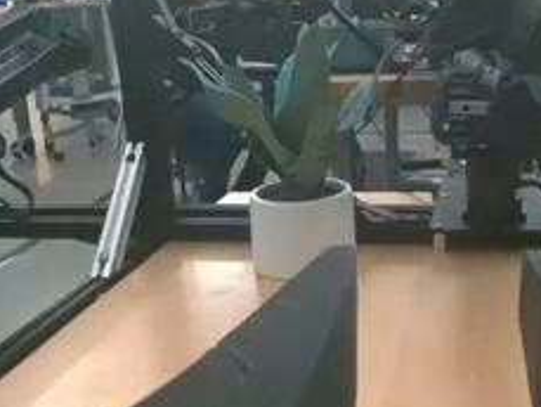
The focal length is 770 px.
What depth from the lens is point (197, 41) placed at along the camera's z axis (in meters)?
0.822

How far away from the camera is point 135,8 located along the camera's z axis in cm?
80.0

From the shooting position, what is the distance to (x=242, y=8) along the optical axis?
2.420 metres

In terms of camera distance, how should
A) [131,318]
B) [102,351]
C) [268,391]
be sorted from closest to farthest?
1. [268,391]
2. [102,351]
3. [131,318]

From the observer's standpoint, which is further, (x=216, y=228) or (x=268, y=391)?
(x=216, y=228)

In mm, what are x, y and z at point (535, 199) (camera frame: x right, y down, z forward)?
(281, -4, 779)

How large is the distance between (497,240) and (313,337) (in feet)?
2.307

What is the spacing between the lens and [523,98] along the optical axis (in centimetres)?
56.9

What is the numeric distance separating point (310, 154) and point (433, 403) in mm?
275

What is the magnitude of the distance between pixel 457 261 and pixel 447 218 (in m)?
0.068

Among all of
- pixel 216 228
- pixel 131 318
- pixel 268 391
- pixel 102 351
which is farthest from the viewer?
pixel 216 228

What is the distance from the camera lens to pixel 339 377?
0.275ft

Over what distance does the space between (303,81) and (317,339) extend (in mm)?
585

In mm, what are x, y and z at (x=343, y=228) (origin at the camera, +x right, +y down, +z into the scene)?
(72, 23, 724)

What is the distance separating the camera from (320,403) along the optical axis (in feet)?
0.242

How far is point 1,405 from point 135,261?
10.84 inches

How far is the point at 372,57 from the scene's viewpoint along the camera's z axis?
229.0cm

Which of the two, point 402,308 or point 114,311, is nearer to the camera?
point 402,308

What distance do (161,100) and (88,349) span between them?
30.3 cm

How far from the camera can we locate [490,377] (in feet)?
1.665

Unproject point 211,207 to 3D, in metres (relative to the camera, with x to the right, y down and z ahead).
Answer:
(-0.064, 0.003, 0.895)

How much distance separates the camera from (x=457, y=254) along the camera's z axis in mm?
732

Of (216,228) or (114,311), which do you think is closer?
(114,311)
